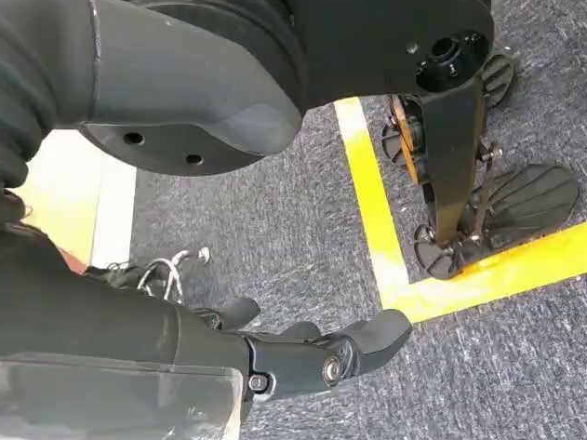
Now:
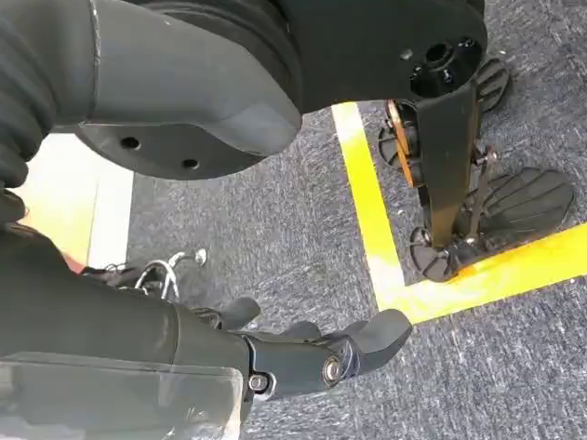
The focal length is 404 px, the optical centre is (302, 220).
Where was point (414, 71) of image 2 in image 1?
[419, 65]
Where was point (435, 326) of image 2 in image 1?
[440, 324]
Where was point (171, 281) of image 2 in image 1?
[174, 279]
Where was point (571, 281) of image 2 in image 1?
[577, 278]
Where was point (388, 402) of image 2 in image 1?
[392, 400]
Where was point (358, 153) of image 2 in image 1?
[361, 150]
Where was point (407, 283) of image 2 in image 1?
[412, 280]
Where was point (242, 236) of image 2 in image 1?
[245, 234]
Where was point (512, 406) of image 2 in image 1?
[517, 405]
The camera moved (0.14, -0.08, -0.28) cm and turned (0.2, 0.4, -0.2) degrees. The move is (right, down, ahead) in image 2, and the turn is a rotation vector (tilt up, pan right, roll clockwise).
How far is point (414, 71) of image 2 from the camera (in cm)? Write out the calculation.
Match in image 1: (419, 65)
Lens distortion: small
Without the rotation = (419, 65) rotated by (-0.2, -0.4, 0.2) degrees = (416, 67)
Parallax in y = 67 - 71 = -4 px, too small to triangulate
Depth ≈ 28.5 cm
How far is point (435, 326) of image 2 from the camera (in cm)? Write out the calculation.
Match in image 1: (440, 324)
Lens distortion: small
Without the rotation = (440, 324) rotated by (-0.2, -0.4, 0.2) degrees = (437, 326)
Parallax in x = 437 - 435 = 2 px, too small to triangulate
Depth ≈ 70.6 cm
